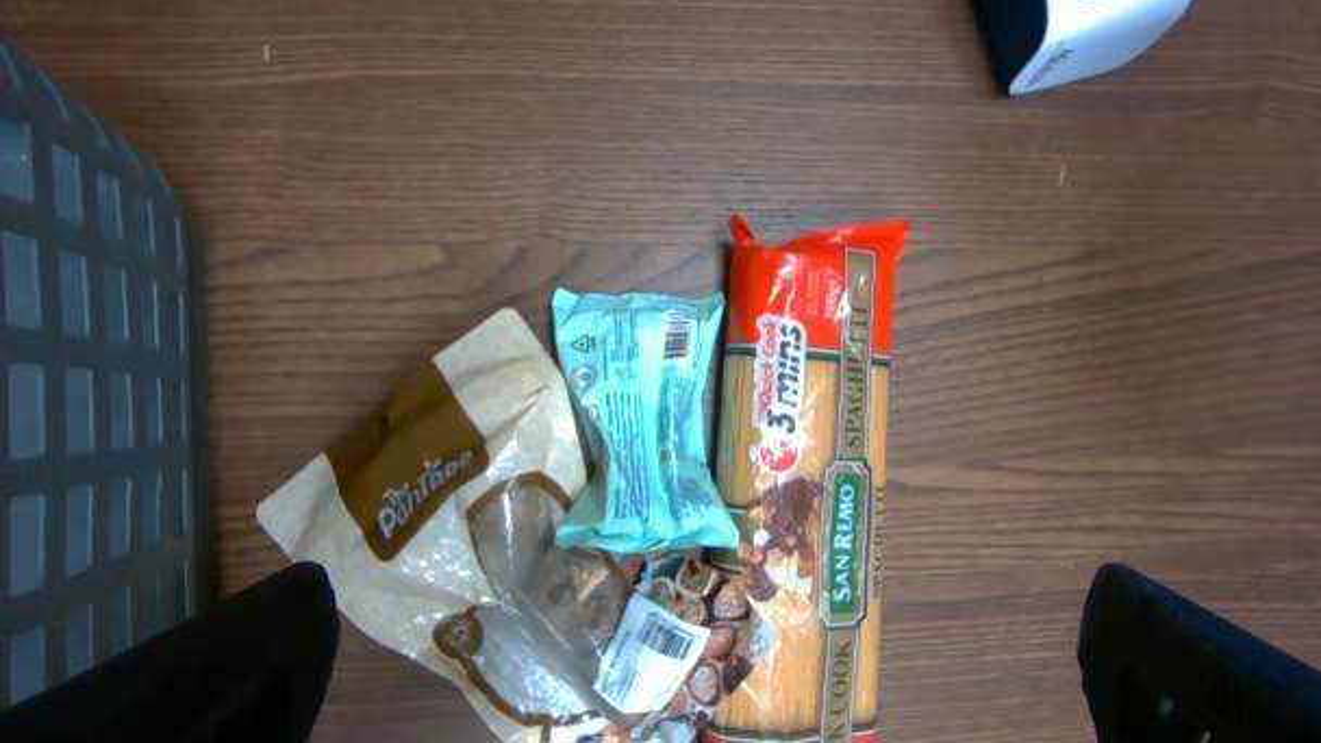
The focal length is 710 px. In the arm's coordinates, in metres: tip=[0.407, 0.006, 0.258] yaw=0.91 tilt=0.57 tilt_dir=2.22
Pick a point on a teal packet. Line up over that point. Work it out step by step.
Teal packet: pixel (633, 416)
Spot straight below the gripper: (615, 476)
Error right in the picture ≈ 0.008 m
Error up in the picture ≈ 0.028 m
Picture right, in the arm's axes = (cos(yaw), sin(yaw)) = (cos(0.91), sin(0.91)) = (0.614, 0.790)
Picture up, in the arm's axes = (-sin(yaw), cos(yaw)) = (-0.790, 0.614)
Move = error right * picture right + error up * picture up = 0.008 * (0.614, 0.790) + 0.028 * (-0.790, 0.614) = (-0.017, 0.024) m
Target = tip + move = (0.407, 0.006) + (-0.017, 0.024) = (0.390, 0.030) m
Distance to move = sqrt((-0.017)^2 + 0.024^2) = 0.029 m
Lined up to begin with (within 0.02 m)? 0.029 >= 0.02, so no
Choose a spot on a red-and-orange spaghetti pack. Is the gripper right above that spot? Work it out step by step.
Red-and-orange spaghetti pack: pixel (815, 483)
Spot straight below the gripper: (615, 476)
Error right in the picture ≈ 0.094 m
Error up in the picture ≈ -0.003 m
Picture right, in the arm's axes = (cos(yaw), sin(yaw)) = (cos(0.91), sin(0.91)) = (0.614, 0.790)
Picture up, in the arm's axes = (-sin(yaw), cos(yaw)) = (-0.790, 0.614)
Move = error right * picture right + error up * picture up = 0.094 * (0.614, 0.790) + (-0.003) * (-0.790, 0.614) = (0.060, 0.072) m
Target = tip + move = (0.407, 0.006) + (0.060, 0.072) = (0.467, 0.078) m
Distance to move = sqrt(0.060^2 + 0.072^2) = 0.094 m
Lined up (within 0.02 m)? 0.094 >= 0.02, so no
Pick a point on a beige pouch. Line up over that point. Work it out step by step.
Beige pouch: pixel (413, 494)
Spot straight below the gripper: (615, 476)
Error right in the picture ≈ -0.089 m
Error up in the picture ≈ -0.007 m
Picture right, in the arm's axes = (cos(yaw), sin(yaw)) = (cos(0.91), sin(0.91)) = (0.614, 0.790)
Picture up, in the arm's axes = (-sin(yaw), cos(yaw)) = (-0.790, 0.614)
Move = error right * picture right + error up * picture up = -0.089 * (0.614, 0.790) + (-0.007) * (-0.790, 0.614) = (-0.049, -0.075) m
Target = tip + move = (0.407, 0.006) + (-0.049, -0.075) = (0.358, -0.069) m
Distance to move = sqrt((-0.049)^2 + (-0.075)^2) = 0.090 m
Lined up to begin with (within 0.02 m)? 0.090 >= 0.02, so no
